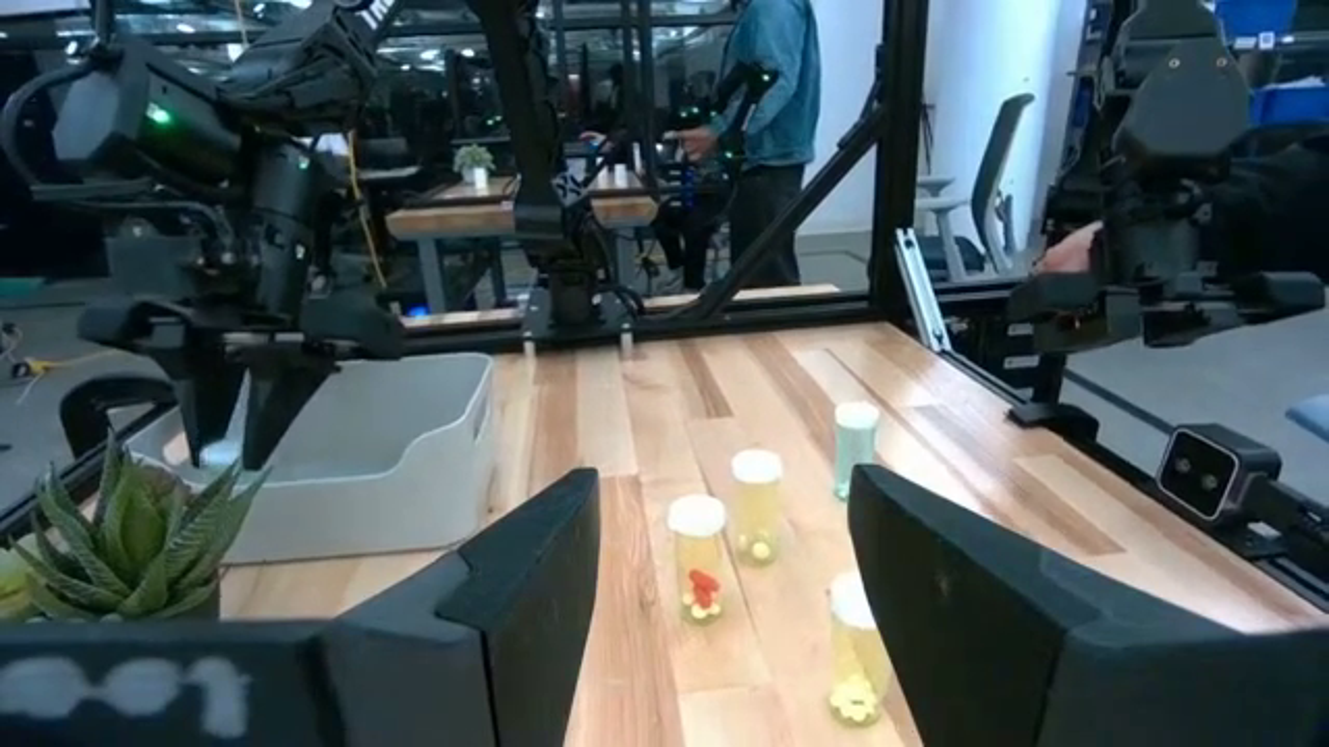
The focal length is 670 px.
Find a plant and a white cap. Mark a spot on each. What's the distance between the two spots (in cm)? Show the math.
Plant: pixel (127, 563), depth ~ 27.7 cm
White cap: pixel (698, 509), depth ~ 33.5 cm
Gap in the image plane ~ 24.1 cm
Depth gap = 33.5 - 27.7 = 5.8 cm
Distance = sqrt(gap in the image plane**2 + depth gap**2) = sqrt(24.1**2 + 5.8**2) = 24.8 cm
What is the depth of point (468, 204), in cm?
191.3
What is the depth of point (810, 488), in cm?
44.1
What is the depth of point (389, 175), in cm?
344.1
